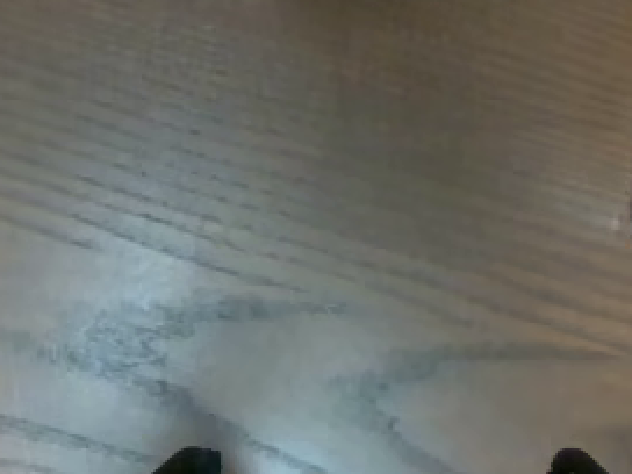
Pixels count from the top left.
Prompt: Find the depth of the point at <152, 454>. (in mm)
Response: 288

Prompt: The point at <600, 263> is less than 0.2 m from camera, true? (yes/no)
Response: no

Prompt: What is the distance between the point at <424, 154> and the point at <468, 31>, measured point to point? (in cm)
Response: 4.4

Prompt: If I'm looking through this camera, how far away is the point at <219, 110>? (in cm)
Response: 25.3

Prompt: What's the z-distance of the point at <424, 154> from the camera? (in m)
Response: 0.262

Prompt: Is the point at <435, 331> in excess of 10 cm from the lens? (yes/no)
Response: yes

